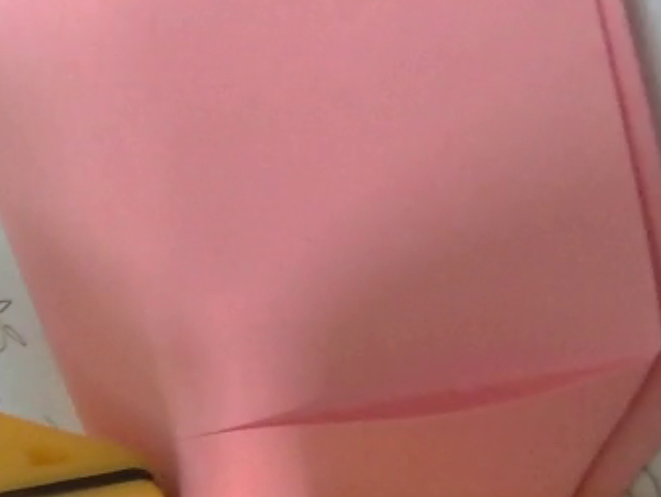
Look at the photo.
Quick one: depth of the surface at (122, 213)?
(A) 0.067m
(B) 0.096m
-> B
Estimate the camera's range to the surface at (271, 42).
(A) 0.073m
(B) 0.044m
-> A
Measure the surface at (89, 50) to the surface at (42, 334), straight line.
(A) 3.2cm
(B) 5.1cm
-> B
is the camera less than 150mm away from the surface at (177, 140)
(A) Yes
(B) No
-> A
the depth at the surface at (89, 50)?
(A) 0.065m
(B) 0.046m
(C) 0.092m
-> C
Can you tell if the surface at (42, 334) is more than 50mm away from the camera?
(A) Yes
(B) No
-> A
